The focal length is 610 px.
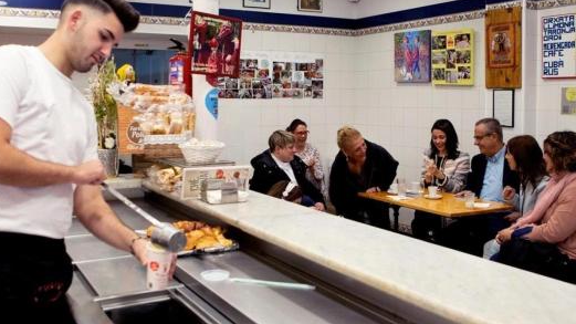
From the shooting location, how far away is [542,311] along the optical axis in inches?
58.1

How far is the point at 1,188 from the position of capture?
5.17 feet

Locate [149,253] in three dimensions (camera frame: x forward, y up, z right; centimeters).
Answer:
(178, -27, -40)

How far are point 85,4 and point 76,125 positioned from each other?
1.11 ft

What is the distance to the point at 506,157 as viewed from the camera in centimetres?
495

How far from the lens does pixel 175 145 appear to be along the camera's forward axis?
3525mm

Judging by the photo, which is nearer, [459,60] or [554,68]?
[554,68]

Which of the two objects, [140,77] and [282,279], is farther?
[140,77]

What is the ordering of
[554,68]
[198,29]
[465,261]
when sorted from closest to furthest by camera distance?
1. [465,261]
2. [198,29]
3. [554,68]

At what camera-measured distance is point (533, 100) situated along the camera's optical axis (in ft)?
18.5

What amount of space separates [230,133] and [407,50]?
2.26m

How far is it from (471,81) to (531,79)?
2.58 feet

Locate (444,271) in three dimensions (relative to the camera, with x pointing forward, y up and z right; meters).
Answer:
(1.78, -0.32, 0.45)

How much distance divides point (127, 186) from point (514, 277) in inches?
104

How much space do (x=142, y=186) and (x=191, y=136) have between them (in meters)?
0.57

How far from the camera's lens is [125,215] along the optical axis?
3739mm

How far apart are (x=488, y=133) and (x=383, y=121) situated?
90.1 inches

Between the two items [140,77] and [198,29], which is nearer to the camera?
[198,29]

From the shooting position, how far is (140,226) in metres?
3.43

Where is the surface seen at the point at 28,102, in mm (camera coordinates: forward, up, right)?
(1593, 157, -683)

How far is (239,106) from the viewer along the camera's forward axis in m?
7.17

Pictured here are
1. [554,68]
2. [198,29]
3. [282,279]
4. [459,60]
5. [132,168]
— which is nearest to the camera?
[282,279]

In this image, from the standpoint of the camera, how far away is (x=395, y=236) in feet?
7.30
